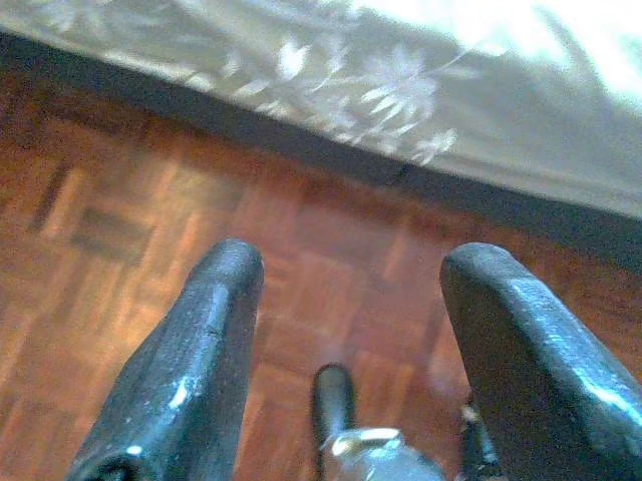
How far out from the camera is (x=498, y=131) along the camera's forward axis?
1.397 ft

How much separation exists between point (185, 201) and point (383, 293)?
37.9 cm

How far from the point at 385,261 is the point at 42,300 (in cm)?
58.4

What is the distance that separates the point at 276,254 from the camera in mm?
699

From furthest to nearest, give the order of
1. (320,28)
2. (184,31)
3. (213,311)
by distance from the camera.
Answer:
(184,31) → (320,28) → (213,311)

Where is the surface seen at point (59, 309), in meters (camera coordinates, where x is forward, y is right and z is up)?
(0.669, -0.453, -0.119)

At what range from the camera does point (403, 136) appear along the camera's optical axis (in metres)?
0.478

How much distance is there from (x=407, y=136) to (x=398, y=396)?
1.409 ft

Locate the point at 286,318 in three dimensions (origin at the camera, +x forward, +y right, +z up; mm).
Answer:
(685, -73, -135)

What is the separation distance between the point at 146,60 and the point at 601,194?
0.569 m

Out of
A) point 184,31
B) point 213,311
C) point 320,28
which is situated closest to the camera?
point 213,311

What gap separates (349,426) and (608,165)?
1.630ft

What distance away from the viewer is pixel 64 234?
2.258 feet

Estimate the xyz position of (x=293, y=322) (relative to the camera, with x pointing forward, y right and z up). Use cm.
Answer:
(68.6, -6.1, -14.2)

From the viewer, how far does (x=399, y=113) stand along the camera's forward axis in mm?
445

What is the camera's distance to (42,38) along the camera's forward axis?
0.518 m

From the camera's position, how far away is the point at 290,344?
680 millimetres

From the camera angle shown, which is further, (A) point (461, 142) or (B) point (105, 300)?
(B) point (105, 300)

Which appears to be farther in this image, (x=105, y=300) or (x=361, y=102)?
(x=105, y=300)

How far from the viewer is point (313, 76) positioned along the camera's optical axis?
0.427 m

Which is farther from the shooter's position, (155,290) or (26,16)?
(155,290)

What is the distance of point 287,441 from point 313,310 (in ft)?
0.710

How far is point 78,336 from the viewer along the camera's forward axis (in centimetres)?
66.4
